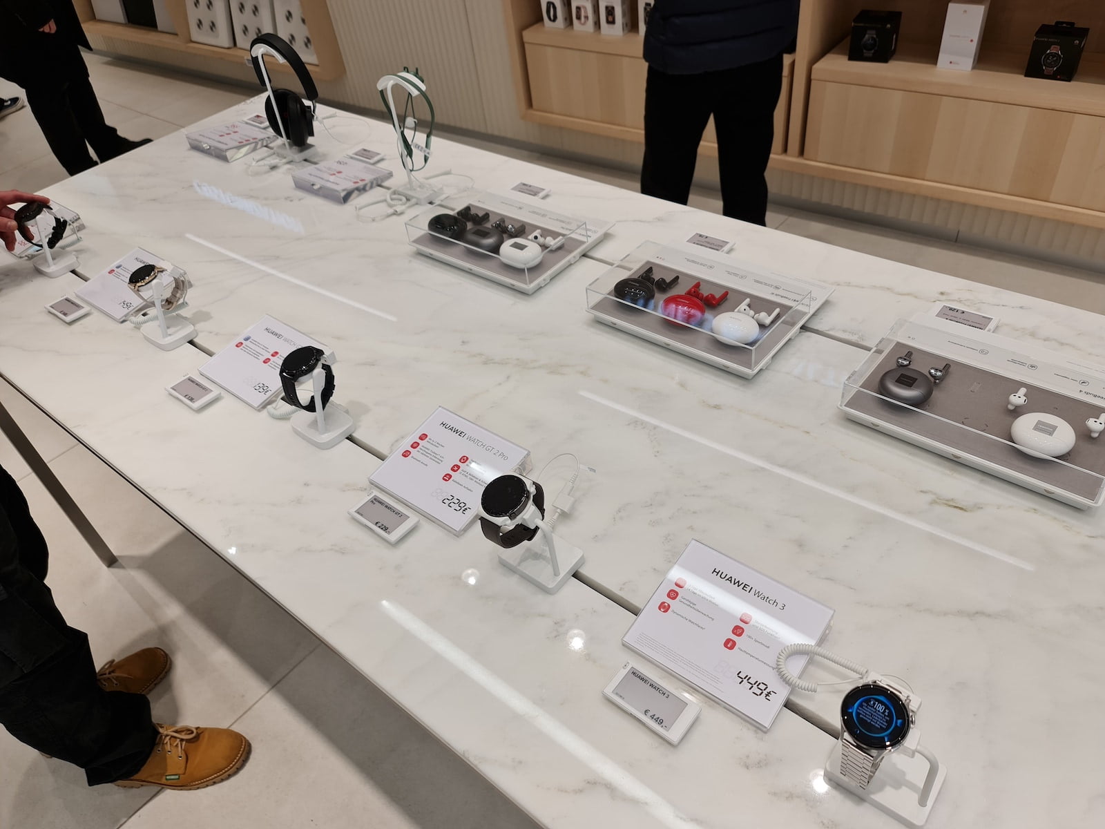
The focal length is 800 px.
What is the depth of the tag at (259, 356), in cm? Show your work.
Endpoints: (199, 371), (334, 357)
True size ≈ 18.9 cm
Size in the image = sqrt((334 - 199)^2 + (371 - 357)^2) = 136 px
Depth = focal length * true size / size in the image = 800 * 18.9 / 136 = 111.2 cm
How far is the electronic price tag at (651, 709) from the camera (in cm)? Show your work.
Endpoints: (615, 676), (690, 728)
True size ≈ 8.0 cm
Size in the image = sqrt((690 - 615)^2 + (728 - 676)^2) = 91 px
Depth = focal length * true size / size in the image = 800 * 8.0 / 91 = 70.3 cm
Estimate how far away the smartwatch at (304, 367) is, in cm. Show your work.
Endpoints: (308, 346), (308, 412)
True size ≈ 8.1 cm
Size in the image = 412 - 346 = 66 px
Depth = focal length * true size / size in the image = 800 * 8.1 / 66 = 98.2 cm
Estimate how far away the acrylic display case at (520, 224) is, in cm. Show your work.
Endpoints: (413, 217), (577, 261)
True size ≈ 27.1 cm
Size in the image = sqrt((577 - 413)^2 + (261 - 217)^2) = 170 px
Depth = focal length * true size / size in the image = 800 * 27.1 / 170 = 127.5 cm
